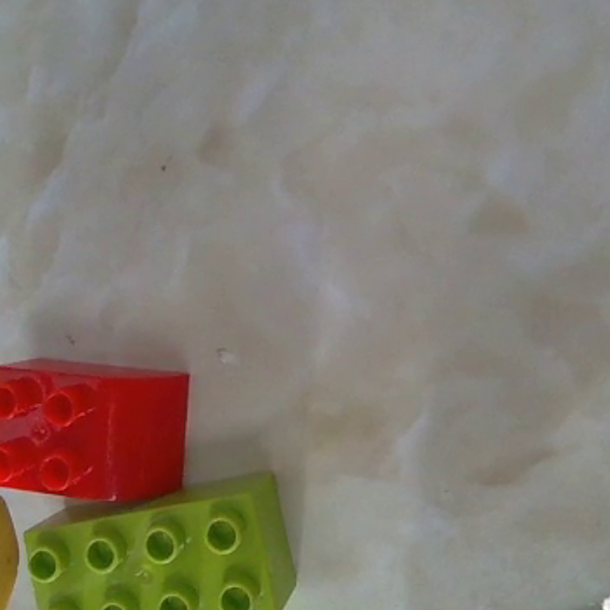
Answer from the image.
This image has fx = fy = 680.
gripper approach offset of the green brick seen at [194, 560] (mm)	51
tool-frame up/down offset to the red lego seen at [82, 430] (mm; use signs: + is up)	-38
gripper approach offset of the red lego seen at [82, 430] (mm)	68
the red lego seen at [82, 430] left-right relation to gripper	left
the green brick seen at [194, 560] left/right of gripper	left
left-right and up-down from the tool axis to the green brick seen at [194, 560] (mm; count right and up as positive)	[-38, -64]
